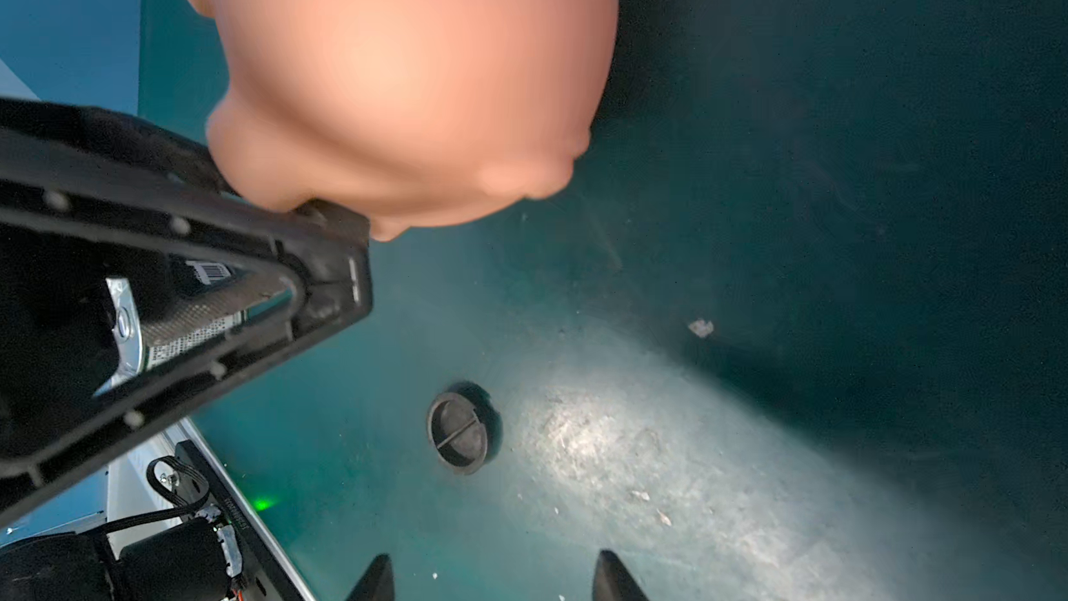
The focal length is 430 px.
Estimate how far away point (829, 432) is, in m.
0.123
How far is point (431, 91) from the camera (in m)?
0.077
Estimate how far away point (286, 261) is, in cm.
8.7
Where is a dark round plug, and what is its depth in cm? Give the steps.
Position in the image: (461, 433)
Edge pixels: (443, 393), (483, 463)
Span in pixels = sqrt((483 - 443)^2 + (463 - 393)^2) = 81 px
Physical span: about 3.4 cm
Depth = focal length * physical span / span in pixels = 430 * 3.4 / 81 = 18.0 cm
